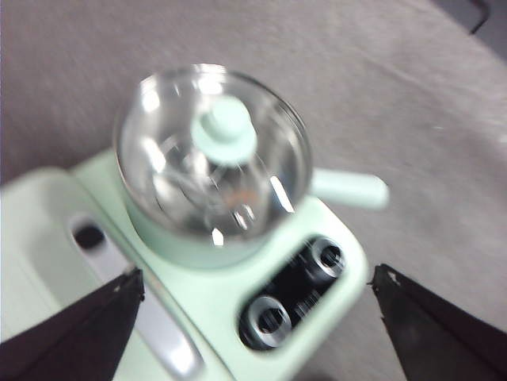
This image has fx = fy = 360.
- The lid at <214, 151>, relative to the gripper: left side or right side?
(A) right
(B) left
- B
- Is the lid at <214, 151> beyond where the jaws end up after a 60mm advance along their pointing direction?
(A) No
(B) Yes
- B
